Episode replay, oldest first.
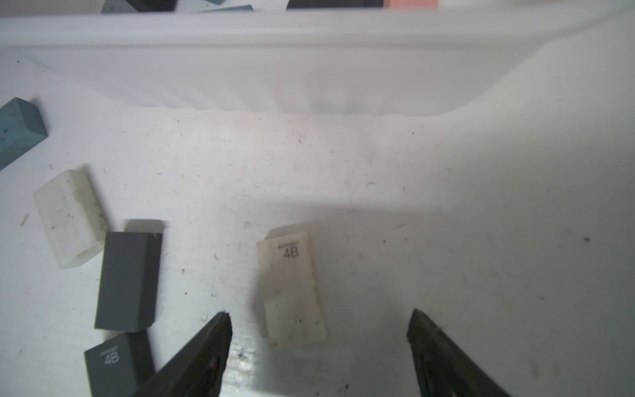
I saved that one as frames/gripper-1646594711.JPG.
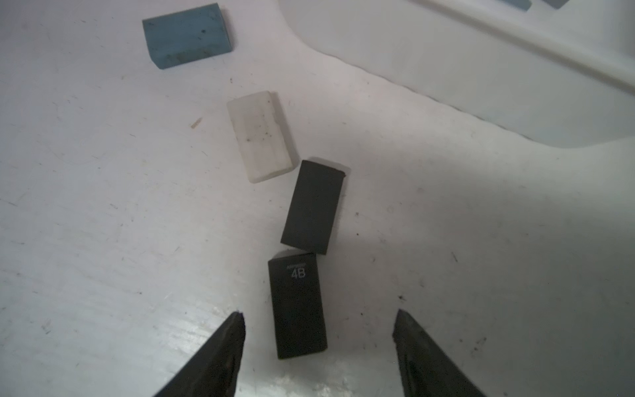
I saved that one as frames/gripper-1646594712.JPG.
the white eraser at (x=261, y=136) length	0.046 meters
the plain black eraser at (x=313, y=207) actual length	0.045 meters
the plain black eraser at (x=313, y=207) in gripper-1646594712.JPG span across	0.025 meters
